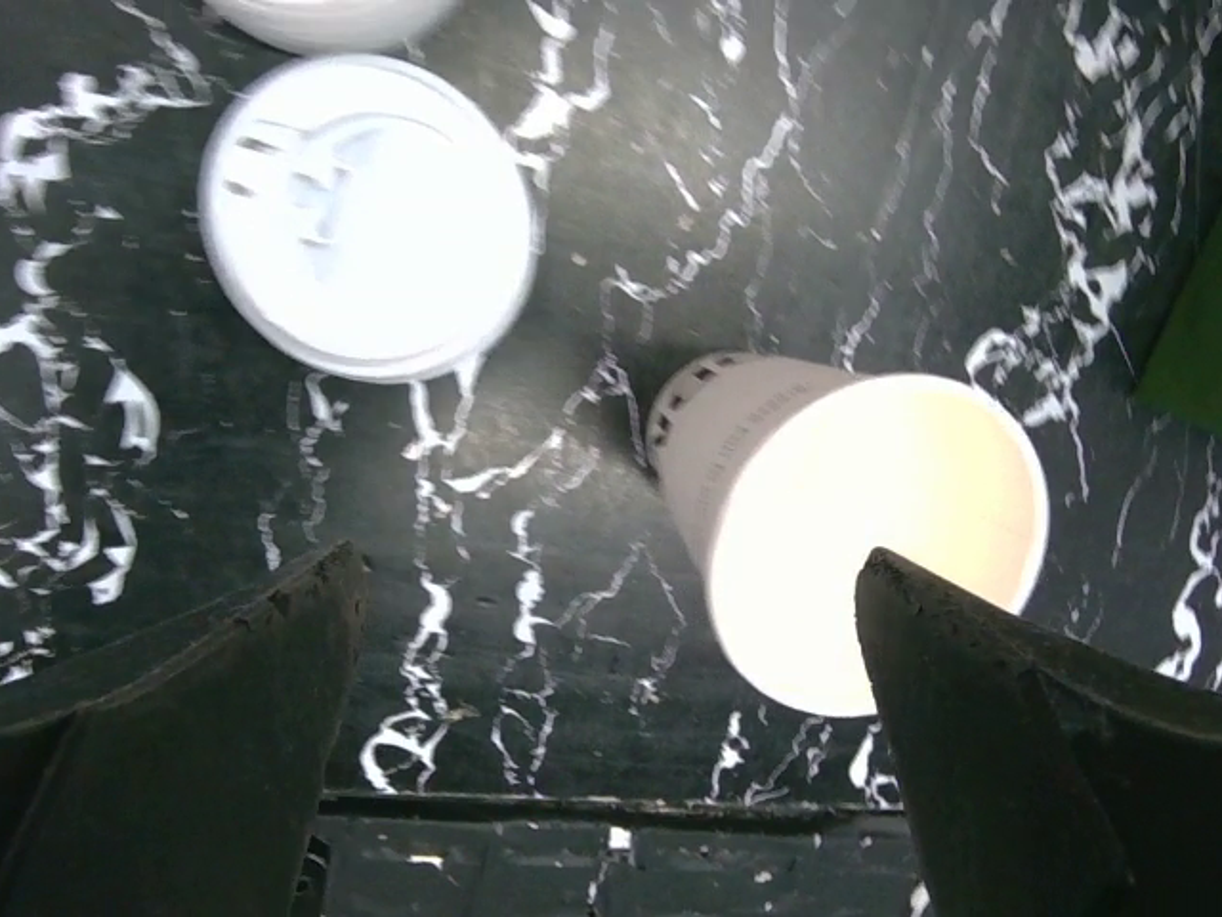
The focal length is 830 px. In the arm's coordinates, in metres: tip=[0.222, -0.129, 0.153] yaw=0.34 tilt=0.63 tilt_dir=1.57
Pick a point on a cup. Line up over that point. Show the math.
Cup: at (823, 463)
Spot straight below the gripper: (516, 405)
Gap right in the image ≈ 0.055 m
Gap up in the image ≈ 0.008 m (as if seen from straight overhead; perspective puts the point's pixel below the landing spot)
Image right, in the arm's axes = (cos(yaw), sin(yaw)) = (cos(0.34), sin(0.34)) = (0.943, 0.333)
Image up, in the arm's axes = (-sin(yaw), cos(yaw)) = (-0.333, 0.943)
Move = gap right × image right + gap up × image up = 0.055 × (0.943, 0.333) + 0.008 × (-0.333, 0.943) = (0.049, 0.026) m
Goal = tip + move = (0.222, -0.129) + (0.049, 0.026) = (0.271, -0.103) m
Length of the move = √(0.049² + 0.026²) = 0.055 m
Lined up to begin with (within 0.02 m)? 0.055 ≥ 0.02, so no
